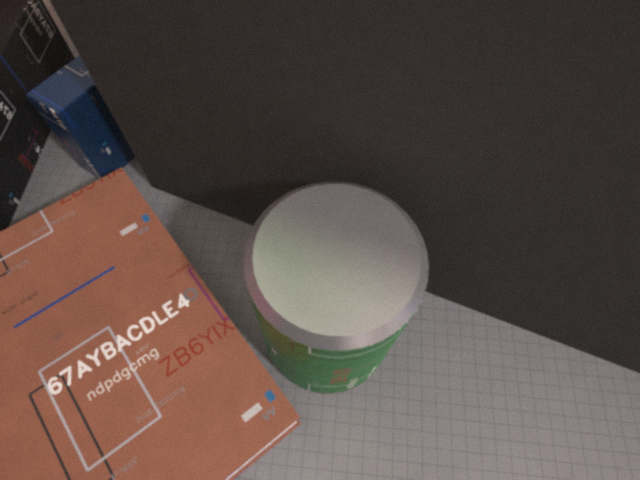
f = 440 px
how far away is the can at <333, 282> from the camera in this shot
(in millimetres)
168 millimeters
Find the distance between the point at <460, 35> and the camera. (in millimetres)
132 millimeters
Of the point at <424, 254> and the point at <84, 435>, which has the smaller depth?
The point at <424, 254>
Depth check: is the point at <204, 231> in front of the point at <103, 314> from the camera's point of view? Yes or no?
No
Quick one: depth of the point at <231, 334>? (in millimetres)
234 millimeters
